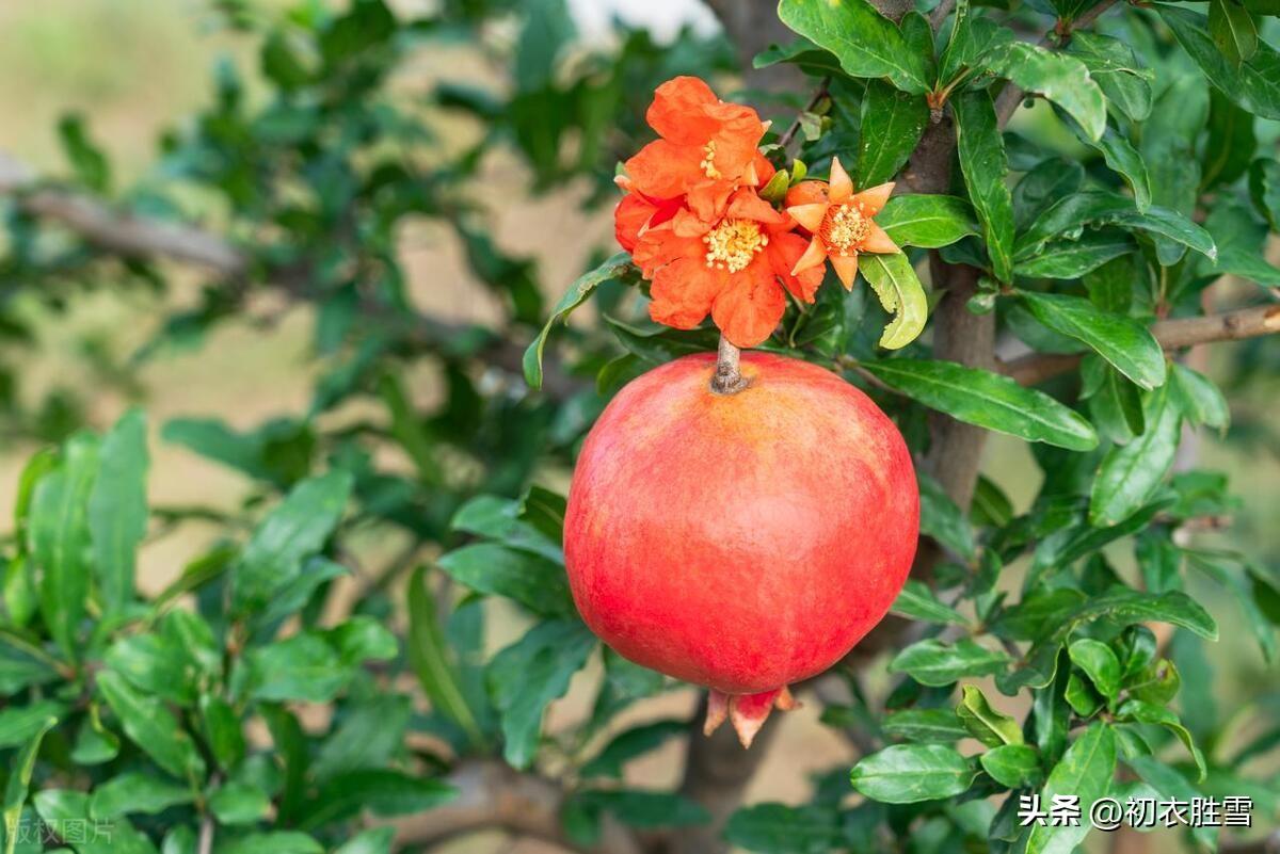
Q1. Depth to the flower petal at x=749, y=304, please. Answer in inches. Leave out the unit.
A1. 19.5

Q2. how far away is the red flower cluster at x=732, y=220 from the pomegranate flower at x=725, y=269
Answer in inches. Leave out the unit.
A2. 0.5

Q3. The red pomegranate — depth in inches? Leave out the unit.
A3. 19.0

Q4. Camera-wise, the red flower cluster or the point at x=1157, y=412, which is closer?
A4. red flower cluster

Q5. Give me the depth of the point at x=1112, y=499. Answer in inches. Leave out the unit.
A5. 23.6

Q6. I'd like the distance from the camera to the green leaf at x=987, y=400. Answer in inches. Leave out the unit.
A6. 21.6

